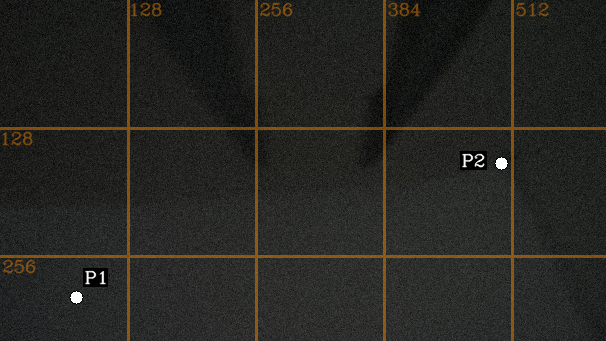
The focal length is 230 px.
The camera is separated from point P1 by 543 millimetres.
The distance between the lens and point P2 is 751 millimetres.
